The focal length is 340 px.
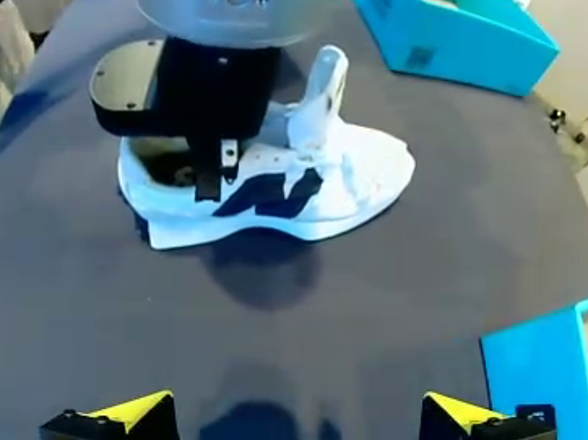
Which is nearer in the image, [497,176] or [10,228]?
[10,228]

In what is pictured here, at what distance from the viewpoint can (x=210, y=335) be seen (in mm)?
293

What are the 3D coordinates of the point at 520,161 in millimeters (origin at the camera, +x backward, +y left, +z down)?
(-449, -351, -106)

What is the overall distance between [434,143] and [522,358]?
296 mm

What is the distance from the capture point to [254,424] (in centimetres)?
26.0

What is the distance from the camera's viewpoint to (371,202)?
0.328 metres

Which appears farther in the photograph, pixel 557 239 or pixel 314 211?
pixel 557 239

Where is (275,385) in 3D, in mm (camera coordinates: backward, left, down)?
(-278, 17, 146)

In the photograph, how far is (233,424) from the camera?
258 mm

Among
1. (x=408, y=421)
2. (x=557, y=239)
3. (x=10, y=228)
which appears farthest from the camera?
(x=557, y=239)

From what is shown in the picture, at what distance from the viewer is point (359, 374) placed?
0.289 metres

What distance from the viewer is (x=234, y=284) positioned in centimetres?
31.7

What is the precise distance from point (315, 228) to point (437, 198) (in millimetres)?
167

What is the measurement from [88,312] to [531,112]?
0.764 m

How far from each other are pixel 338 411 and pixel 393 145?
0.885 ft

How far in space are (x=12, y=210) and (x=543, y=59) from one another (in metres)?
0.843

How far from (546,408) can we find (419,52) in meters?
0.491

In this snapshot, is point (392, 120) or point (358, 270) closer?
point (358, 270)

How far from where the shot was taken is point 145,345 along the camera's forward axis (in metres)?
0.282

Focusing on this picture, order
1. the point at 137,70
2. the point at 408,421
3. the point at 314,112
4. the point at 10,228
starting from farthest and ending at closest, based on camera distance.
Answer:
the point at 10,228
the point at 408,421
the point at 314,112
the point at 137,70

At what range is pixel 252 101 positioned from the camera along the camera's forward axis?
0.189 metres

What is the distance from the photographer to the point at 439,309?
0.326 meters

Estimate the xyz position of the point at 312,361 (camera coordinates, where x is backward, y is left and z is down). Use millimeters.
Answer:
(-291, -17, 128)
